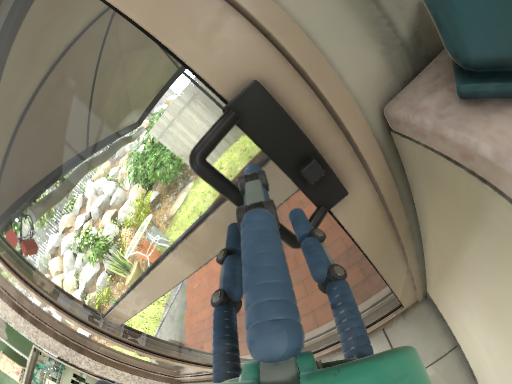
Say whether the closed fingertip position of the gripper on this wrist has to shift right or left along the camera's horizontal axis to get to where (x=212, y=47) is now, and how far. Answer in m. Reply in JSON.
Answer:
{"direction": "left", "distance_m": 0.043}

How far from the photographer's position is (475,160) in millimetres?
76

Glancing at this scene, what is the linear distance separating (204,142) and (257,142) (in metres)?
0.048

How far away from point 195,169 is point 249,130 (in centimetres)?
5.7

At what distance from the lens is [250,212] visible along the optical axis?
8.4 cm

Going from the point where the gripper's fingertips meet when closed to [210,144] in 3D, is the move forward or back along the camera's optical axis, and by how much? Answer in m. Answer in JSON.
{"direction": "back", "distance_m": 0.027}

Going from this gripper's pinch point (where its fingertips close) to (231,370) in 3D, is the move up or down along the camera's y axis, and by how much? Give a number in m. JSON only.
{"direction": "down", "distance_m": 0.073}

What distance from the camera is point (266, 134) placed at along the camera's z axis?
170 mm

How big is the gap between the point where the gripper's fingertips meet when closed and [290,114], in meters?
0.095

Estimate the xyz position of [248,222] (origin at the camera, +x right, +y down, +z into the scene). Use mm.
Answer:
(-3, 12, 79)

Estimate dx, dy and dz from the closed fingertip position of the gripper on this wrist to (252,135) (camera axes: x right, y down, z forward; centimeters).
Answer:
(-0.9, -6.8, -0.6)

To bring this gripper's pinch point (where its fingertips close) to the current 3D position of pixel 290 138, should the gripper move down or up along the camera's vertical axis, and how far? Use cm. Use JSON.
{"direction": "up", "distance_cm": 6.7}

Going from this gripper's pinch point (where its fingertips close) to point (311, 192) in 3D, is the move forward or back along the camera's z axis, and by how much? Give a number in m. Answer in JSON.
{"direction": "forward", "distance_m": 0.031}

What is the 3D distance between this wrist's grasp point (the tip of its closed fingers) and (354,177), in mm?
125

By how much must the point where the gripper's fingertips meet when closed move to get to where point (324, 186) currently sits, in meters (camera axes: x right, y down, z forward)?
(0.066, -0.025, 0.029)

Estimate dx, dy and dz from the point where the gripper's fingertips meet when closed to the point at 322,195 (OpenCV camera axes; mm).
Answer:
(65, -16, 34)

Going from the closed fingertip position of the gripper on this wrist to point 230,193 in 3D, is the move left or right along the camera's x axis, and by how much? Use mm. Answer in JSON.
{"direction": "left", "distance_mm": 27}

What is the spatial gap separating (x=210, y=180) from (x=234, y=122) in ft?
0.165

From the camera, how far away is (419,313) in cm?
54.3

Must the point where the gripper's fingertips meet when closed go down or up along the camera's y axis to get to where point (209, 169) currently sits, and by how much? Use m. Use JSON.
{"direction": "up", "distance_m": 0.037}
